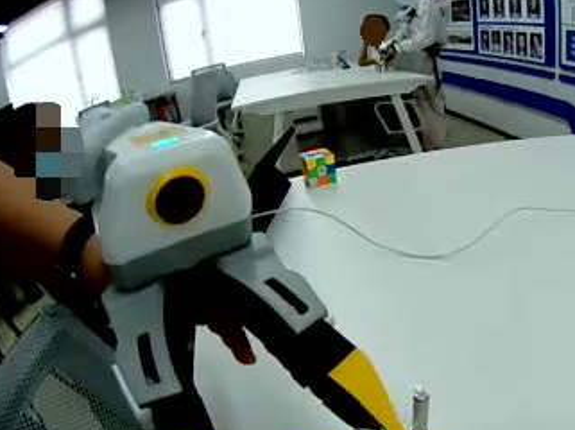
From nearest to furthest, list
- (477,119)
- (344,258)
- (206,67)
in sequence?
(344,258) → (477,119) → (206,67)

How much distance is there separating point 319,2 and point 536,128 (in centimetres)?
288.5

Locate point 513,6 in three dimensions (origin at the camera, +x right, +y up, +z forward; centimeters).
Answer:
(176.5, 187.3, 243.5)

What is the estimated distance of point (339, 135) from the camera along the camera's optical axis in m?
2.978

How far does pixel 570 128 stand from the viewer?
220.5 centimetres

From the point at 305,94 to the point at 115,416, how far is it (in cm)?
197.8

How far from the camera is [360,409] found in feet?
0.446

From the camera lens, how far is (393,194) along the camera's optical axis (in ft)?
2.079

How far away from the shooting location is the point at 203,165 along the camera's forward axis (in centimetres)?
15.7

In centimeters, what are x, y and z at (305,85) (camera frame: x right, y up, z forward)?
(8.8, 84.5, 236.0)

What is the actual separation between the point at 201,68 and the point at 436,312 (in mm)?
4376

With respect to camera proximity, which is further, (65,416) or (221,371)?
(221,371)

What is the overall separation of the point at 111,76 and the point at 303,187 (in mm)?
4409

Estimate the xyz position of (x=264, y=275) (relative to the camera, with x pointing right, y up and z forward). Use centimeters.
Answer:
(-1.2, -2.9, 18.5)

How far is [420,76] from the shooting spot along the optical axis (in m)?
2.103

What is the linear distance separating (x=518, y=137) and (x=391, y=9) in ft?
7.792

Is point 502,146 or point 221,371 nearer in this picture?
point 221,371

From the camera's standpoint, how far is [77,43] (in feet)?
12.736

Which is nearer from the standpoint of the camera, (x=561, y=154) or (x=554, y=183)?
(x=554, y=183)

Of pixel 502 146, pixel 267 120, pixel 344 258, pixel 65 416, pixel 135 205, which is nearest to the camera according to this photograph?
pixel 135 205

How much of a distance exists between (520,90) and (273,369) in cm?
334.2

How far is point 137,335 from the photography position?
0.153 meters

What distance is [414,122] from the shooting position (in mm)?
2438
